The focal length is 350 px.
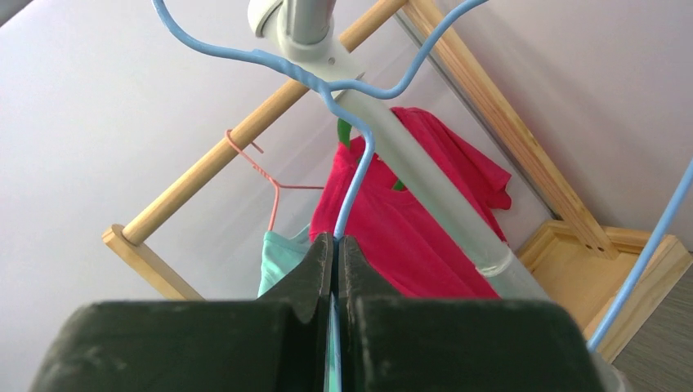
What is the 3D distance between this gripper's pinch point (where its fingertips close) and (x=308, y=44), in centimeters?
9.5

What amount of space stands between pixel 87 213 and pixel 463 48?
0.643 meters

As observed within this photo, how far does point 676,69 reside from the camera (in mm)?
367

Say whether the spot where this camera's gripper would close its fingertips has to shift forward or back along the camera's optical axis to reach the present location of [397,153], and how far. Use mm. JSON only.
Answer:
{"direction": "forward", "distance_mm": 38}

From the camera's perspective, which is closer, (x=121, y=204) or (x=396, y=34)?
(x=121, y=204)

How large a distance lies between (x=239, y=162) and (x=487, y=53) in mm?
440

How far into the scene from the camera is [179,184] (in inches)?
17.74

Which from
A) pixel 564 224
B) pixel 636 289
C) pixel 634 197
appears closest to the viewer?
pixel 636 289

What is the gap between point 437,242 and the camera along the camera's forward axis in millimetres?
480

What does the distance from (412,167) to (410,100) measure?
49.5cm

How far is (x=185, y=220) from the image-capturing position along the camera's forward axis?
0.593 metres

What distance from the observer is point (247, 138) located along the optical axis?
46.3cm

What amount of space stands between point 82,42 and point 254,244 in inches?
16.24

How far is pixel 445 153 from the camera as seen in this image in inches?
23.90

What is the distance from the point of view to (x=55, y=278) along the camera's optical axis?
22.30 inches

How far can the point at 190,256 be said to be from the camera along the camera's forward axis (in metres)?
0.600

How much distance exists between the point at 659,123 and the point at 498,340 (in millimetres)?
543

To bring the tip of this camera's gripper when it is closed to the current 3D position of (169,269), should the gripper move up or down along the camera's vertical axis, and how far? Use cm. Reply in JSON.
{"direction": "down", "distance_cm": 7.3}

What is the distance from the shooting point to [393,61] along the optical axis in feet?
2.076

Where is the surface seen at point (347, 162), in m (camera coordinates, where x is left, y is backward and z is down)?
(-0.007, -0.427, -0.045)

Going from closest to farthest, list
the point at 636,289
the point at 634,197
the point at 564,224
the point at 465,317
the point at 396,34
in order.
the point at 465,317, the point at 636,289, the point at 634,197, the point at 396,34, the point at 564,224

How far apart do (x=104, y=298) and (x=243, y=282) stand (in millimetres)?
228

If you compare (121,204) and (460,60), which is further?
(121,204)

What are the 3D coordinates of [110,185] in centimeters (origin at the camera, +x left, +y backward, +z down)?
(37.5, -56.8, -2.4)

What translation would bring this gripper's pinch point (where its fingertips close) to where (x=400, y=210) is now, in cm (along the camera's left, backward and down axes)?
(-7.9, -31.0, -0.5)

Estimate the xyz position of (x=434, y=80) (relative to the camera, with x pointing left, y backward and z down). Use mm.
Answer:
(-171, -652, -222)
